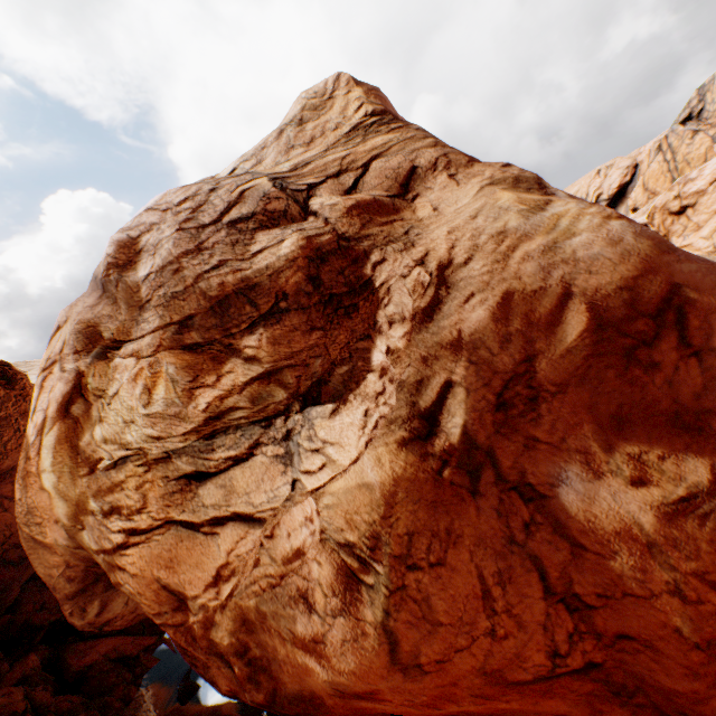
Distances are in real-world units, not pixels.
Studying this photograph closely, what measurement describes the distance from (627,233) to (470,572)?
8848mm

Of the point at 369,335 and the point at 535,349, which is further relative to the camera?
the point at 369,335

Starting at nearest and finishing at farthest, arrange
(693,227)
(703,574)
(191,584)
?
1. (703,574)
2. (191,584)
3. (693,227)

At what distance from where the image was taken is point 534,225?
9750mm

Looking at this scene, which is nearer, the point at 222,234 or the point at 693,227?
the point at 222,234

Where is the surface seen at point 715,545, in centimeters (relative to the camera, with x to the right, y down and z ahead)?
(743, 390, 745)

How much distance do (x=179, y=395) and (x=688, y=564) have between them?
537 inches

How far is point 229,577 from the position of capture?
929 cm

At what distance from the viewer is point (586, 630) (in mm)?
7902

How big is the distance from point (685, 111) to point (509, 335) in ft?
268

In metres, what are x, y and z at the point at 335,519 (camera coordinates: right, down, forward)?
(-0.54, 3.78, 8.38)

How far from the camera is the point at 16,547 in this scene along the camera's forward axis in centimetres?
2514

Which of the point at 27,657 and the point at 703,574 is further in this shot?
the point at 27,657

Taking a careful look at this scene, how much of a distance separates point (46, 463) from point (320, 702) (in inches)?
457

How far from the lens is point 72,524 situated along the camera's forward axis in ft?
39.2

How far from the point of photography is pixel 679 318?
26.3 feet

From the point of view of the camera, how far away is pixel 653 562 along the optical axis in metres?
7.59

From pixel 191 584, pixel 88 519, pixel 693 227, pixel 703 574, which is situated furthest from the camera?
pixel 693 227

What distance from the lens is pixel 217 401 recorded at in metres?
11.1

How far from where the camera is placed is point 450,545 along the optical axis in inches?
314

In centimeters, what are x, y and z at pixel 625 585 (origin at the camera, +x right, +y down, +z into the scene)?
(580, 493, 775)

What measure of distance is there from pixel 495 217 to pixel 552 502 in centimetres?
772

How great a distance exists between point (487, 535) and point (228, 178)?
1568 centimetres
